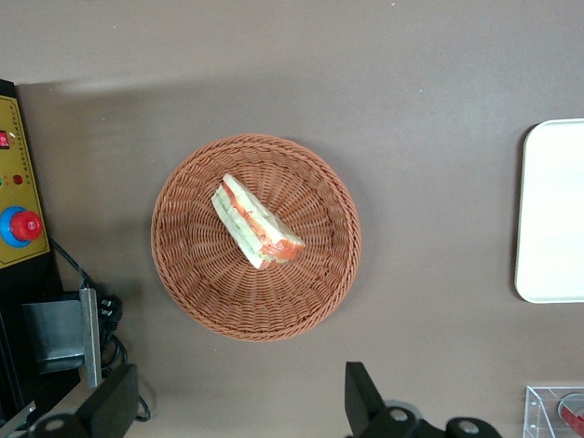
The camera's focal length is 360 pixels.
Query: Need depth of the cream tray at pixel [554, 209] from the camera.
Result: ~51.6 centimeters
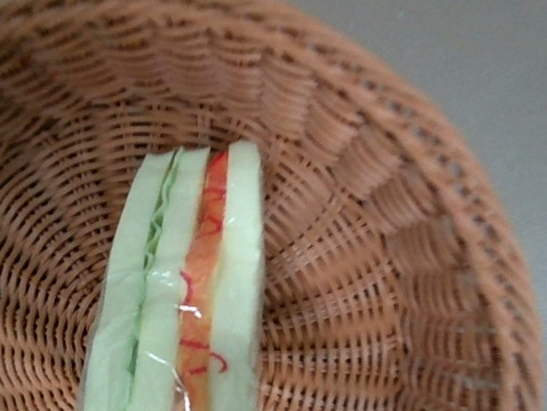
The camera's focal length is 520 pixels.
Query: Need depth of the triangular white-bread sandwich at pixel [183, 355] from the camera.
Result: ~15.5 centimeters
